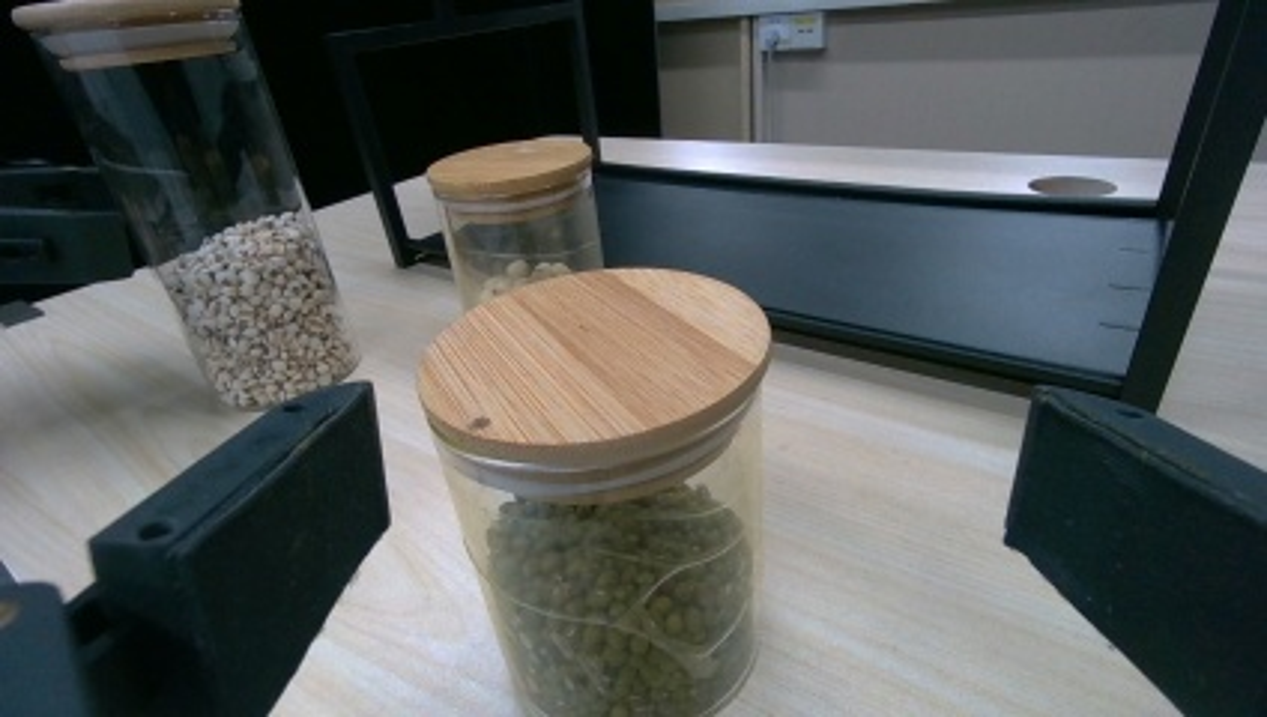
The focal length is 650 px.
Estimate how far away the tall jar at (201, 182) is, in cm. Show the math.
True size ≈ 7.0 cm
Edge pixels: (129, 222), (284, 138)
Size in the image = √((284 - 129)² + (222 - 138)²) = 176 px
Depth = focal length · true size / size in the image = 650 · 7.0 / 176 = 25.9 cm
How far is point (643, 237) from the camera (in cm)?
44.2
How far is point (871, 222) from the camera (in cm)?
42.1
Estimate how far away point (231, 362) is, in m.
0.294
